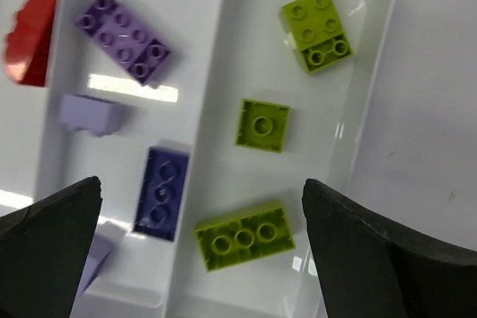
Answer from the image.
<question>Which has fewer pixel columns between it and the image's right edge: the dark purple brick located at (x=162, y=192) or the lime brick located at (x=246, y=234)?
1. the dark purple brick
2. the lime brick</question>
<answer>2</answer>
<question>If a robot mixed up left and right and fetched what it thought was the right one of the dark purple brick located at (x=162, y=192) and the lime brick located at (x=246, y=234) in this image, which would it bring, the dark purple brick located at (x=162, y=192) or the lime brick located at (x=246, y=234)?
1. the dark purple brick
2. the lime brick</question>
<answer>1</answer>
